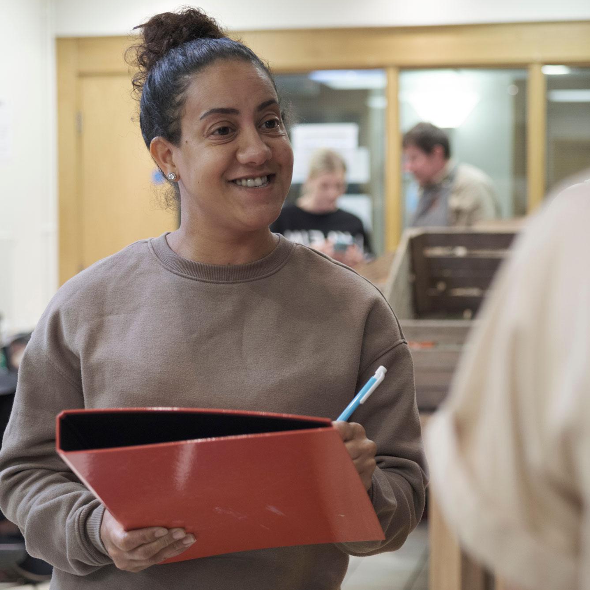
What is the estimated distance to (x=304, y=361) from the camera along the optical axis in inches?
52.2

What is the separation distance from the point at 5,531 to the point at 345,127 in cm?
372

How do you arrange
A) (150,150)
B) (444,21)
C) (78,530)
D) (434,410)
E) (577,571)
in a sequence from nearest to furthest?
(577,571) < (78,530) < (150,150) < (434,410) < (444,21)

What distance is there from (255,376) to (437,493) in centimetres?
78

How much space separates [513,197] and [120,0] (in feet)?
9.16

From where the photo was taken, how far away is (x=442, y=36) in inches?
248

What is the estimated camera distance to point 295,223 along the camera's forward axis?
17.1 ft

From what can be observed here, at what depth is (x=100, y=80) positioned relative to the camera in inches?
264

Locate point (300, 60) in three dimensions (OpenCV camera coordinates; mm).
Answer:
(36, -1473, 6457)

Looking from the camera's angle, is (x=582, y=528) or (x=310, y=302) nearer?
(x=582, y=528)

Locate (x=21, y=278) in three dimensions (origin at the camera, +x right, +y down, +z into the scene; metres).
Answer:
(-1.66, -0.10, 6.24)

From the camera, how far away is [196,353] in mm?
1330

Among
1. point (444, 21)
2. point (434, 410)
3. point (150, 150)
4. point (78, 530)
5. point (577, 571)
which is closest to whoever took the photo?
point (577, 571)

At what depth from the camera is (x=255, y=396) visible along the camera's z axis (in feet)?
4.27

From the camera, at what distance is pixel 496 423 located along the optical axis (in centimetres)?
49

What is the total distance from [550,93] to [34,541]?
551 centimetres

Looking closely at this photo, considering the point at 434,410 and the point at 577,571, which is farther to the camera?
the point at 434,410

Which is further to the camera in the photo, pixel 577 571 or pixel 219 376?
pixel 219 376

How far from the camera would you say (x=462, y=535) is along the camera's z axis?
1.69 feet

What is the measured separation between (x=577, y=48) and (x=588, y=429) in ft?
20.0

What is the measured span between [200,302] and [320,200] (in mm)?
3898

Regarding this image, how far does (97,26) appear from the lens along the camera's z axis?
664 centimetres

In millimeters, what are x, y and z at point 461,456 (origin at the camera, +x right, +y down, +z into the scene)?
(83, 81, 516)
